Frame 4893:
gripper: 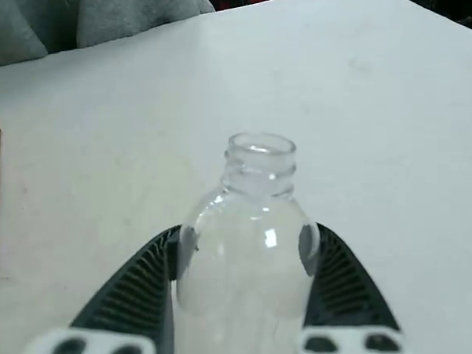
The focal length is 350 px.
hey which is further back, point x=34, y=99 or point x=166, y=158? point x=34, y=99
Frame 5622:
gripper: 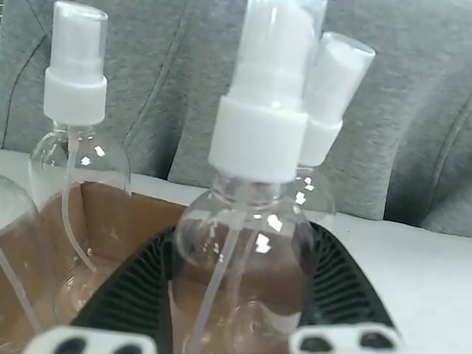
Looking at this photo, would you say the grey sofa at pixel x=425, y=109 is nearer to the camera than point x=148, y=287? no
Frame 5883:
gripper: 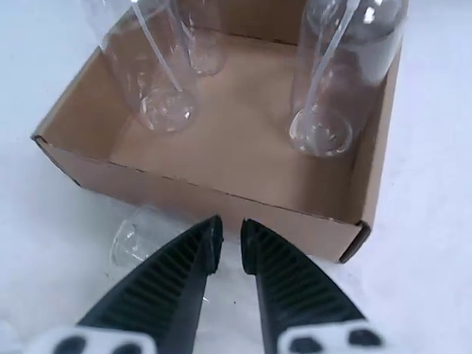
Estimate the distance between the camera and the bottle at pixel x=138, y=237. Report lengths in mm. 200
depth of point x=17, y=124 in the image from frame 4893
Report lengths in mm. 335
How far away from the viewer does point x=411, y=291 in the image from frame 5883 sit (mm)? 182
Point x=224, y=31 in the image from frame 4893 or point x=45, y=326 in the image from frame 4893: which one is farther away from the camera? point x=224, y=31 in the image from frame 4893
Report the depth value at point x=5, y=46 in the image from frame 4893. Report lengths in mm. 388
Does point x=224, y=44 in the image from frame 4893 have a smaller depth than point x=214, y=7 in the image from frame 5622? no
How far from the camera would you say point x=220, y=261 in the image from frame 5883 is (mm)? 191
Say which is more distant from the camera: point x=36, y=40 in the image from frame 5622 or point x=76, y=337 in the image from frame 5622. point x=36, y=40 in the image from frame 5622
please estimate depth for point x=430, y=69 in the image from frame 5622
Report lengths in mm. 249
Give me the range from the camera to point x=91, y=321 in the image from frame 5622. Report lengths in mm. 82
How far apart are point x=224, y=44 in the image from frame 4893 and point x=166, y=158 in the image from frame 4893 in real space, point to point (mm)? 198
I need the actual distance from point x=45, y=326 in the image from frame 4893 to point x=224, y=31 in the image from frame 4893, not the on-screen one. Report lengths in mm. 377
